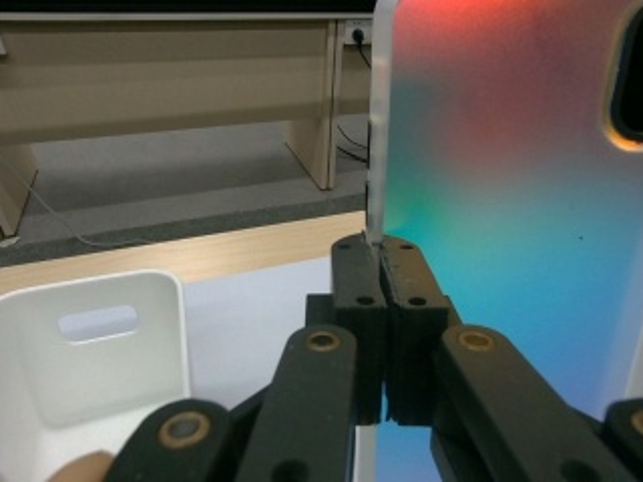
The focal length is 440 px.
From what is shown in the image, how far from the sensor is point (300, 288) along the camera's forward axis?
385 millimetres

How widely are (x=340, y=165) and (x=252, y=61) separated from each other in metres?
0.75

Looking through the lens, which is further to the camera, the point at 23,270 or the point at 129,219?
the point at 129,219

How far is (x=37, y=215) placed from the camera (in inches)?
67.17

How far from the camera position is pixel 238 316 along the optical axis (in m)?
0.35

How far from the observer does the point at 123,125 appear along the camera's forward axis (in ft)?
5.06

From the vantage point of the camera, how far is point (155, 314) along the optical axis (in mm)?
257

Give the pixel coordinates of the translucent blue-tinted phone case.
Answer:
(533, 201)

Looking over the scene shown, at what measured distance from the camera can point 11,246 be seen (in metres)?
1.53

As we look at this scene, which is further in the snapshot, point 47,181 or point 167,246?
point 47,181

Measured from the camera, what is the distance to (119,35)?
54.35 inches

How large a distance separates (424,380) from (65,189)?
214.1cm

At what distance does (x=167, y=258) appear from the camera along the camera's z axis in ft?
1.48

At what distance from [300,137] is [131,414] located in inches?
75.98

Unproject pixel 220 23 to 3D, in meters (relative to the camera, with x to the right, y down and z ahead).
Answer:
(-0.340, -0.734, 1.472)

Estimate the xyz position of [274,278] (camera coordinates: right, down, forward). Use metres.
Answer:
(-0.042, 0.033, 0.394)

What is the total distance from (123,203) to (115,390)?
5.586ft

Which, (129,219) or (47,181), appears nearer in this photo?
(129,219)
